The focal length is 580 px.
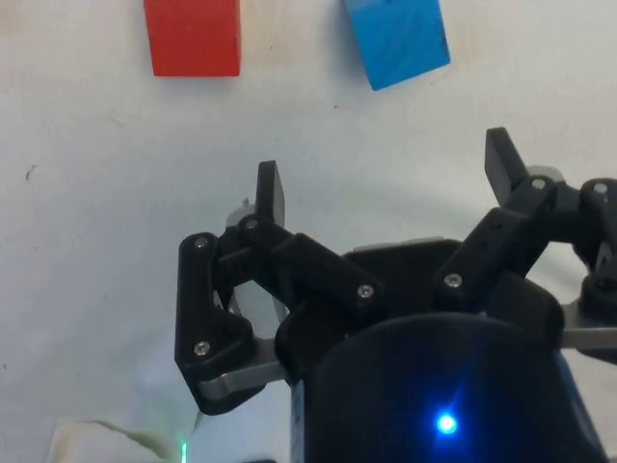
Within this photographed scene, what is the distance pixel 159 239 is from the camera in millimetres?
468

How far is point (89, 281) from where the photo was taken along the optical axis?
1.600 ft

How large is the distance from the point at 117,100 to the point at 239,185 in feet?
0.339

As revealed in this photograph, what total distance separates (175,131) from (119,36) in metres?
0.071

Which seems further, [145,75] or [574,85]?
[574,85]

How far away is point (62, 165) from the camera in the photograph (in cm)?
42.3

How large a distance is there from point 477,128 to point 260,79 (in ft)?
0.528

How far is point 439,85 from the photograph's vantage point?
1.333 feet

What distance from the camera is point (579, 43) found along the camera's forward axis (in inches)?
15.60

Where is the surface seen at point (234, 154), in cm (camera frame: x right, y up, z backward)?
(-5.5, 6.3, -42.7)

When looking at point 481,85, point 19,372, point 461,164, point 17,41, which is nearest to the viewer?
point 17,41

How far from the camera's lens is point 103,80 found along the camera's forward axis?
15.28 inches

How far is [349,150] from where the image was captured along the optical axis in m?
0.431

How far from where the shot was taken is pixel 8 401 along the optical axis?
0.569m

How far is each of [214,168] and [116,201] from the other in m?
0.080

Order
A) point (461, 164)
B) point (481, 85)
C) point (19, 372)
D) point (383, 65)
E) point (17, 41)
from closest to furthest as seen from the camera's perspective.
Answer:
point (383, 65) → point (17, 41) → point (481, 85) → point (461, 164) → point (19, 372)

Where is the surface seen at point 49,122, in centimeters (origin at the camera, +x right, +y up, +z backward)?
(-17.7, 8.2, -40.2)

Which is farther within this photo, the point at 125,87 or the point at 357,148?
the point at 357,148

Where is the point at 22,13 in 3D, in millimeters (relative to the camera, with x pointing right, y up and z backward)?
(-175, 139, -360)

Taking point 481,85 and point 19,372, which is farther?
point 19,372

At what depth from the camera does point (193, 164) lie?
1.409ft

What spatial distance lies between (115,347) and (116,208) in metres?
0.153

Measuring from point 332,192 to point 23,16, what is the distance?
234 mm
